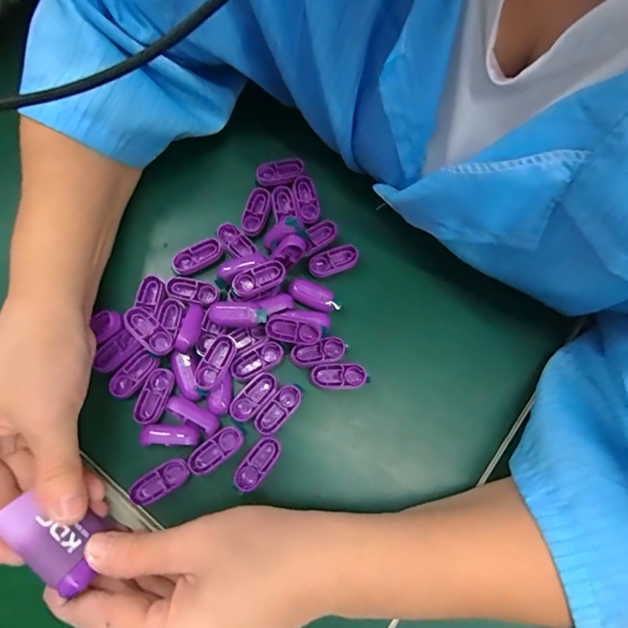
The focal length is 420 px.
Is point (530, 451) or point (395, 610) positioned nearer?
point (395, 610)

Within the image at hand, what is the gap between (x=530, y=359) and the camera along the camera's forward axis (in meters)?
0.271

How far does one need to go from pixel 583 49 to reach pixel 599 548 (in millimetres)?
215

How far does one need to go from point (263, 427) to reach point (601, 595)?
0.177 m

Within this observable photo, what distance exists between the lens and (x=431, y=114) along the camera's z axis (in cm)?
20.6

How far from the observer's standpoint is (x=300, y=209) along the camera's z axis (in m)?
0.290

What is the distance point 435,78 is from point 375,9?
0.131 ft

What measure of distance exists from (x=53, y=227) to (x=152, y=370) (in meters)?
0.096

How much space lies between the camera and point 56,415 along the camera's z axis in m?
0.198

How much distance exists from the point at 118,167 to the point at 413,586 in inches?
11.19

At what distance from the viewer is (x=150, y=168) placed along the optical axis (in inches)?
11.40

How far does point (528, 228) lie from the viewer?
0.652 ft

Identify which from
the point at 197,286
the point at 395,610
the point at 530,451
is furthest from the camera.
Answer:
the point at 197,286

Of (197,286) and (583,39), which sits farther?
(197,286)

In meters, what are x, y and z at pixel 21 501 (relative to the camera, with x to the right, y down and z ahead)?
(-0.135, 0.087, 0.192)

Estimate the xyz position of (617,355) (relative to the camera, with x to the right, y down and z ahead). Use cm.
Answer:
(16.3, 2.3, 22.3)

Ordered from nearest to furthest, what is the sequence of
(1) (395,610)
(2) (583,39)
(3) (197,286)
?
(2) (583,39)
(1) (395,610)
(3) (197,286)

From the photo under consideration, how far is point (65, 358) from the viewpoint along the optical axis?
0.686 ft

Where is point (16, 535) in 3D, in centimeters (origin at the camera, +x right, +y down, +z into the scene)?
(-13.3, 9.9, 18.6)

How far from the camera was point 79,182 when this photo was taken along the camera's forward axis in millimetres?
233

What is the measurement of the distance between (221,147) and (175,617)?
0.908 ft

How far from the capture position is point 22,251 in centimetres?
22.5

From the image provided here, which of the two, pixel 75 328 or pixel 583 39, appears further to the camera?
pixel 75 328
